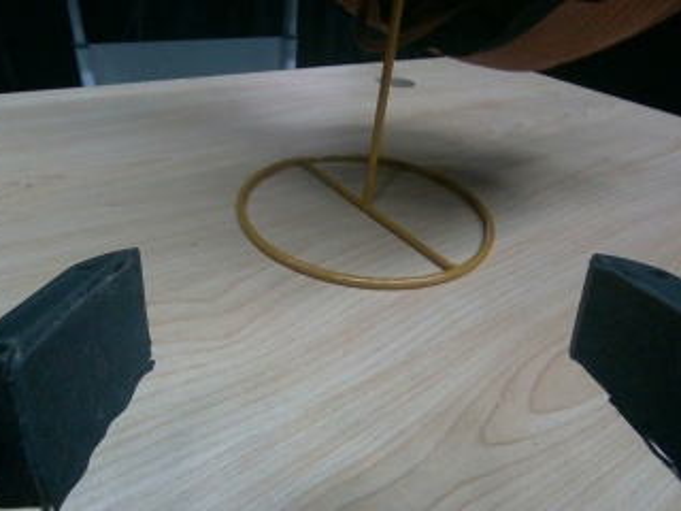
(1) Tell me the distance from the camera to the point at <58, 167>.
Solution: 0.31 metres
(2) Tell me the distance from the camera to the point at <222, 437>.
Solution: 0.16 metres
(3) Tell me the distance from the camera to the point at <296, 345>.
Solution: 0.19 metres
